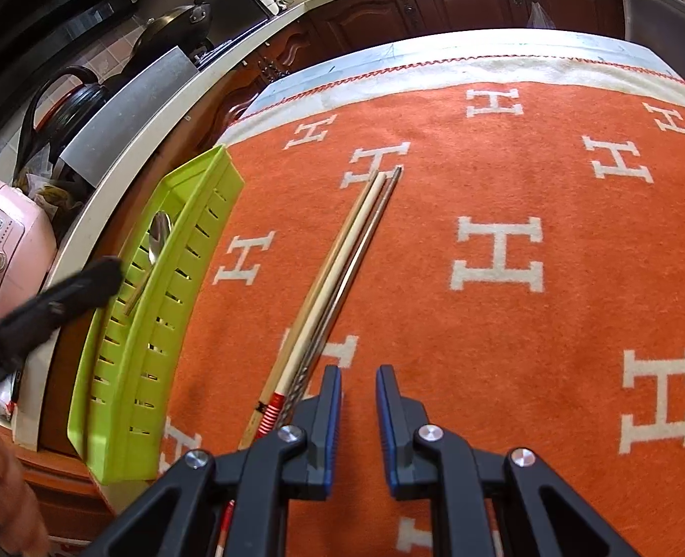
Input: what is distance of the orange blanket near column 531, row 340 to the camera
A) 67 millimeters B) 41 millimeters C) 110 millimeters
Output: C
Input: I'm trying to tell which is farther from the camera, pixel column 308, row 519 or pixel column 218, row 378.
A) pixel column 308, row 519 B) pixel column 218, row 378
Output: B
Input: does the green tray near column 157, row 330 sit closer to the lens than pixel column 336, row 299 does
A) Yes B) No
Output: B
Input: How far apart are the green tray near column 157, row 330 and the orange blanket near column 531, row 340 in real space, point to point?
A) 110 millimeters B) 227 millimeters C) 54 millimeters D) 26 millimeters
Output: B
